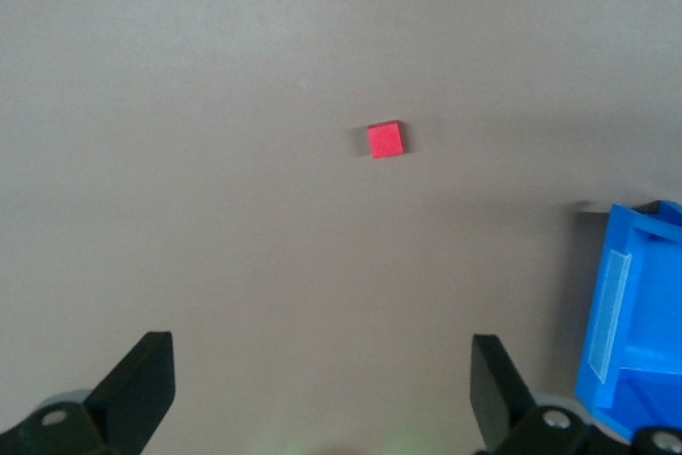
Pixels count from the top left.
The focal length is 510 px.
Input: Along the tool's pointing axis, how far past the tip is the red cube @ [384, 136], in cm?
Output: 43 cm
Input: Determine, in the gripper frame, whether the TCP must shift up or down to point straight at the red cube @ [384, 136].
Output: up
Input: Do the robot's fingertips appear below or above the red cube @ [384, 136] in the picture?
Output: below
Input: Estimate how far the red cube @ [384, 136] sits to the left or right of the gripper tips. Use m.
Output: right by 0.04 m
